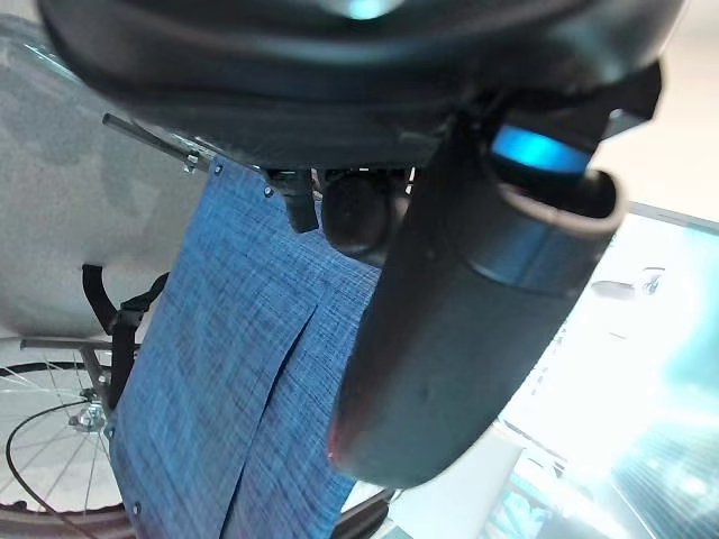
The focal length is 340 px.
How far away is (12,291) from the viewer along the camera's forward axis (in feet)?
2.027

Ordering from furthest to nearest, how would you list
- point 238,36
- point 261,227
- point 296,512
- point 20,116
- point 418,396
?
point 20,116, point 261,227, point 296,512, point 418,396, point 238,36

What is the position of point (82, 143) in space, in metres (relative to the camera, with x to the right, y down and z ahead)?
(-0.534, -0.249, 0.610)

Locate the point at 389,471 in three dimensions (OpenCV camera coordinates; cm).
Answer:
(0.2, 4.2, 7.4)

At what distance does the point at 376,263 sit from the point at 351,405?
4.8 centimetres

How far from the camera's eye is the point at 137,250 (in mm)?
756

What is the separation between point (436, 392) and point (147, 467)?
0.477 meters

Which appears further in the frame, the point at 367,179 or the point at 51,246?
the point at 51,246

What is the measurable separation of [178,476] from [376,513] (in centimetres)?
34.1

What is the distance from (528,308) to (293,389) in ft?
0.849

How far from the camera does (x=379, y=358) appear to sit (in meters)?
0.063

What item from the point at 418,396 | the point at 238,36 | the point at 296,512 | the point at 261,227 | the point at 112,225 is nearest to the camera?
the point at 238,36

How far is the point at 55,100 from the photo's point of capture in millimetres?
556

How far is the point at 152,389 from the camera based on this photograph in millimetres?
413

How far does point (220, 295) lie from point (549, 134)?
0.367 m

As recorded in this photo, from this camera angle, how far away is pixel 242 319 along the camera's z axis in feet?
1.090

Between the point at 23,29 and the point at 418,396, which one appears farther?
the point at 23,29

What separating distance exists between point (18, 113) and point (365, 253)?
759 millimetres

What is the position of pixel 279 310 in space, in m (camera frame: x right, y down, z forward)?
(-0.089, 0.026, 0.305)

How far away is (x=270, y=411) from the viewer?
28.9 centimetres

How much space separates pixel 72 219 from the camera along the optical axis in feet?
2.119

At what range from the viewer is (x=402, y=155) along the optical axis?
0.063 metres

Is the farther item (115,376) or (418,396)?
(115,376)
